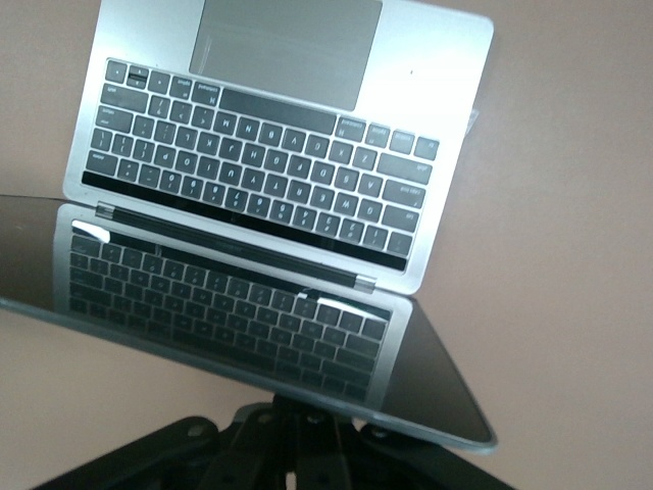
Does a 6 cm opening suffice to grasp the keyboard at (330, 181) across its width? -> No
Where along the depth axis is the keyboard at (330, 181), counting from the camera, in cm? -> About 30.5 cm.
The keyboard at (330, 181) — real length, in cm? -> Maybe 27.2 cm.
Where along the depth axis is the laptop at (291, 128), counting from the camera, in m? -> Somewhere near 0.305 m.
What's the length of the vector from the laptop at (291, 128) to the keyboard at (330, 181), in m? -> Estimated: 0.051 m.
